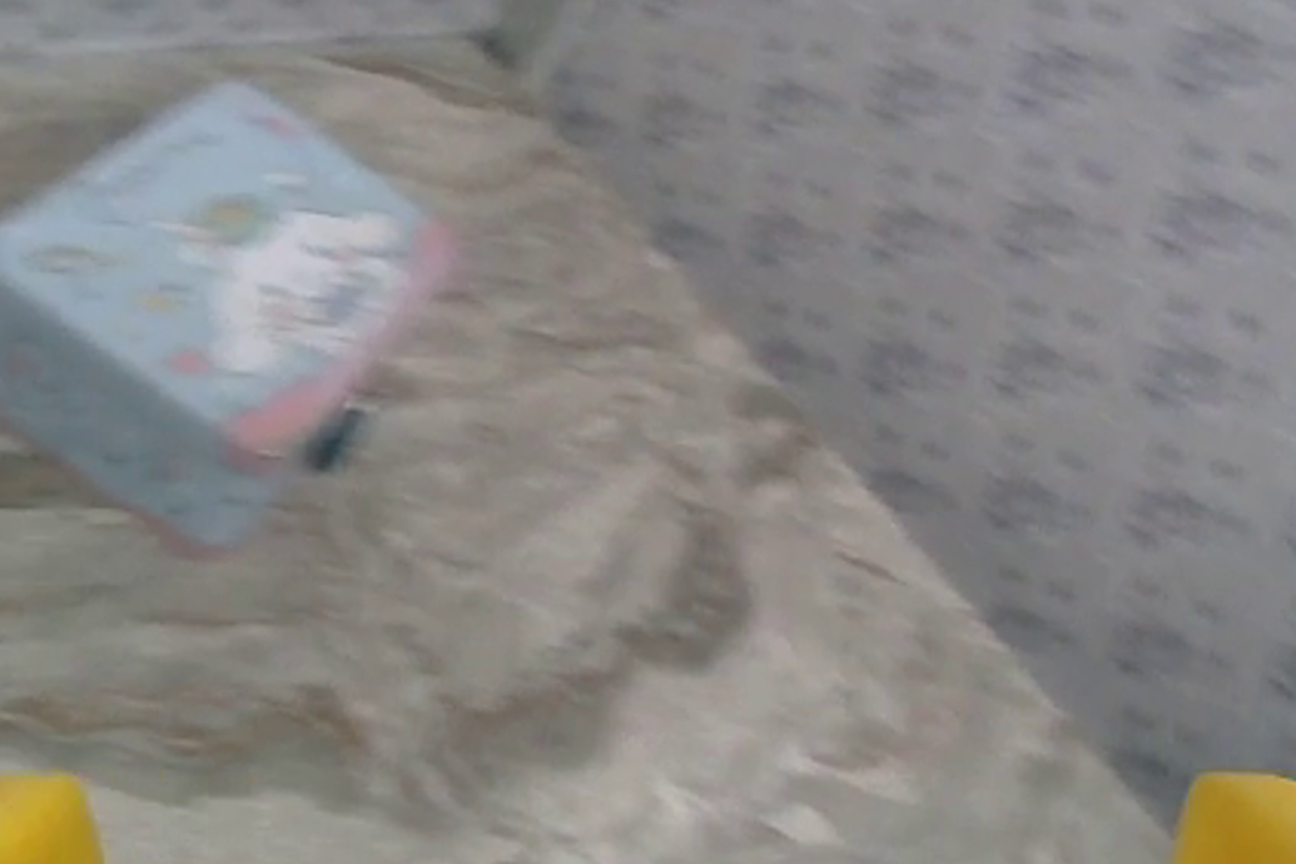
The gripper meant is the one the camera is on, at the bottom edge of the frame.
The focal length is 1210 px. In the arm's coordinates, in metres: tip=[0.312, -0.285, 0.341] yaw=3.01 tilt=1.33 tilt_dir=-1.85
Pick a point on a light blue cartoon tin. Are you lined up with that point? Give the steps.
Light blue cartoon tin: at (176, 320)
Going straight down, the gripper lands: below the picture
Gap right in the picture ≈ -0.052 m
Gap up in the picture ≈ 0.292 m
Picture right, in the arm's axes = (cos(yaw), sin(yaw)) = (cos(3.01), sin(3.01)) = (-0.991, 0.131)
Picture up, in the arm's axes = (-sin(yaw), cos(yaw)) = (-0.131, -0.991)
Move = gap right × picture right + gap up × picture up = -0.052 × (-0.991, 0.131) + 0.292 × (-0.131, -0.991) = (0.013, -0.296) m
Goal = tip + move = (0.312, -0.285) + (0.013, -0.296) = (0.325, -0.581) m
Distance to move = √(0.013² + (-0.296)²) = 0.296 m
Lined up (within 0.02 m)? 0.296 ≥ 0.02, so no
